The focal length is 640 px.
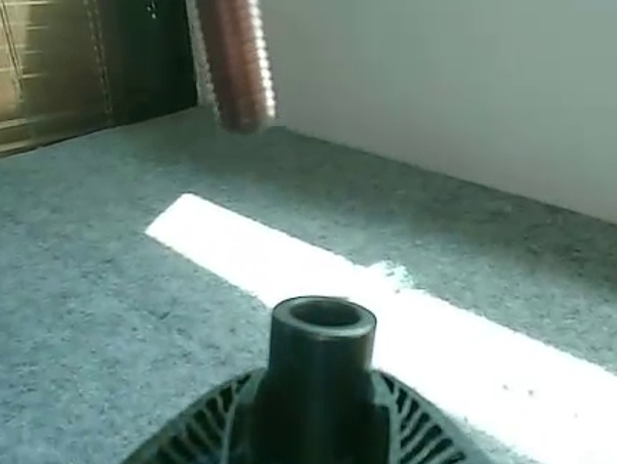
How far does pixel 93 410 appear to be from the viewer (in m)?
0.324

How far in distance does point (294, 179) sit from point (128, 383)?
0.283m

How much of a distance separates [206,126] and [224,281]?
34.0 cm

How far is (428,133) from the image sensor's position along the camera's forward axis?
0.577m

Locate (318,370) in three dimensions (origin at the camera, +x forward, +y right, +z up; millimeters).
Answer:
(108, 2, -23)

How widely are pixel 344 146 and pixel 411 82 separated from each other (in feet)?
0.347

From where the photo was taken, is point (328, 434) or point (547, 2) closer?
point (328, 434)

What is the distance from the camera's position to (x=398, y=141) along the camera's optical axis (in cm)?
60.5

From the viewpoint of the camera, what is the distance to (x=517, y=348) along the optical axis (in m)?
0.348

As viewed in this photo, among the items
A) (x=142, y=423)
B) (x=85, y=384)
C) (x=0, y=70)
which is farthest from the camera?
(x=0, y=70)

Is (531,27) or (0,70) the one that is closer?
(531,27)

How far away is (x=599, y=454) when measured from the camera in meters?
0.277

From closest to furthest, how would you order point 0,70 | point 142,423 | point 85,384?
point 142,423 → point 85,384 → point 0,70

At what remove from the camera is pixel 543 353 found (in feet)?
1.125

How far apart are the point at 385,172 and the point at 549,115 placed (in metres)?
0.153

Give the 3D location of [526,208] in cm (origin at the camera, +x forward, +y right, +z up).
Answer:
(50.5, 17.3, 1.9)

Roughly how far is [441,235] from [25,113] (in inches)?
18.12

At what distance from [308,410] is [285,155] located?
537 mm

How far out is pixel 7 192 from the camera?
23.06 inches

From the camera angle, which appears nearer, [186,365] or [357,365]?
[357,365]

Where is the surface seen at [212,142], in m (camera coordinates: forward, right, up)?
(0.682, -0.099, 0.092)

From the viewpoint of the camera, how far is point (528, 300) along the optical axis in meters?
0.389

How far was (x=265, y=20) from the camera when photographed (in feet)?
2.234
